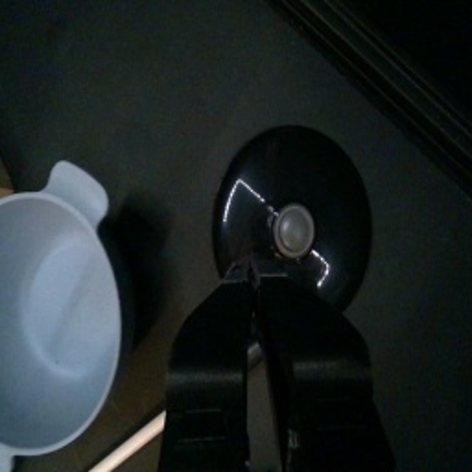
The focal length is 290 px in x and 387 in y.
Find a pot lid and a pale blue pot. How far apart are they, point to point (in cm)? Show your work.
Pot lid: at (295, 225), depth ≈ 19.9 cm
Pale blue pot: at (48, 314), depth ≈ 21.8 cm
Gap across the image ≈ 19.0 cm
Depth gap = 21.8 − 19.9 = 1.9 cm
Total distance = √(gap across the image² + depth gap²) = √(19.0² + 1.9²) = 19.1 cm
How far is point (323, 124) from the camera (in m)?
0.21
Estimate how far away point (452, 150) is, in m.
0.20
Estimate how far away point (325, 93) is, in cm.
21.5
